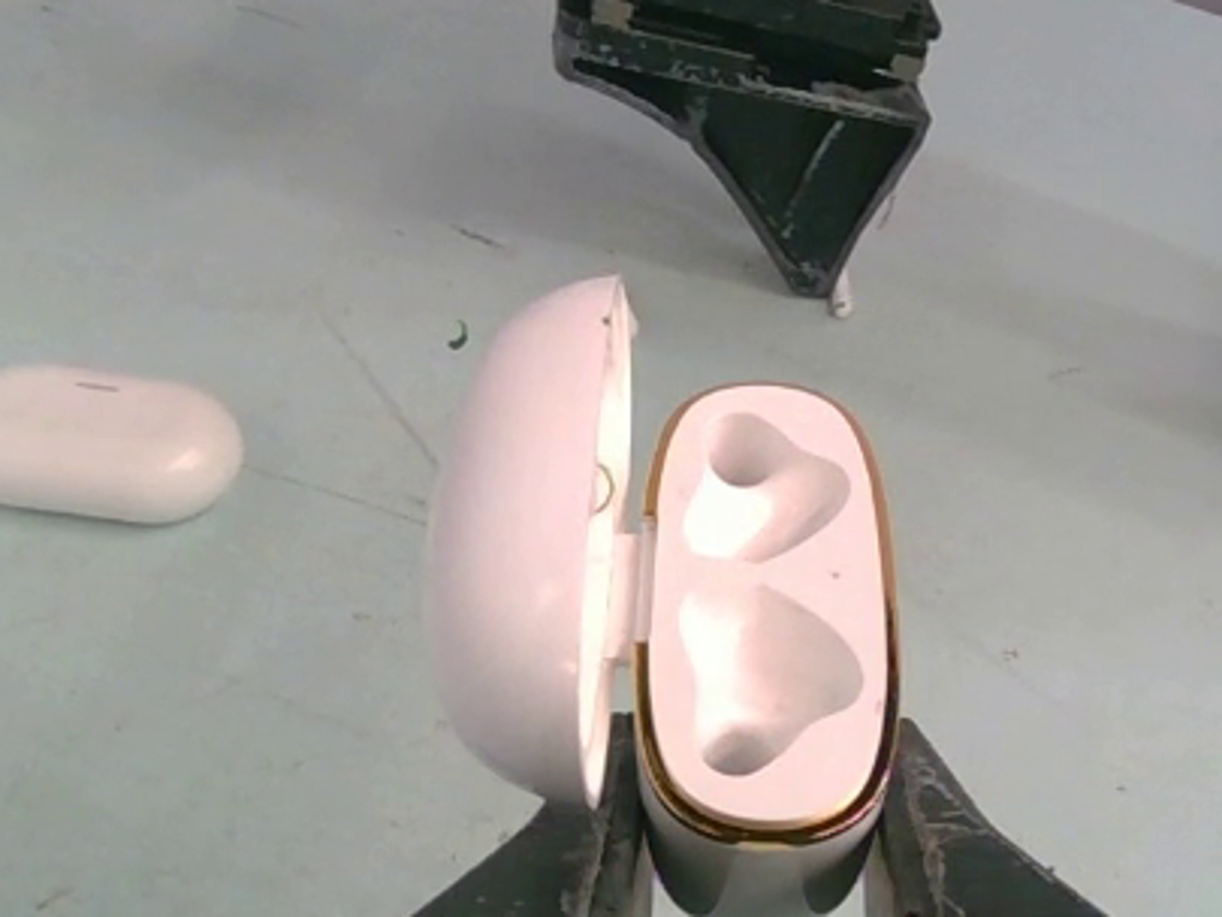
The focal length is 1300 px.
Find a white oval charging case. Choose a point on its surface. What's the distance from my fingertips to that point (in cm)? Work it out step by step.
Where the fingertips would meet: at (775, 743), depth ≈ 14.9 cm
White oval charging case: at (728, 592), depth ≈ 11.8 cm
Ahead = object depth − fingertip depth = 11.8 − 14.9 = -3.1 cm
Right of the fingertips ≈ -0.4 cm
Down from the fingertips ≈ -1.7 cm
Straight-line distance = √(ahead² + right² + down²) = √((-3.1)² + (-0.4)² + (-1.7)²) = 3.6 cm
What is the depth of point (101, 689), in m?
0.291
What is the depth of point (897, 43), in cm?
33.9
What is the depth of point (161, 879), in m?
0.267
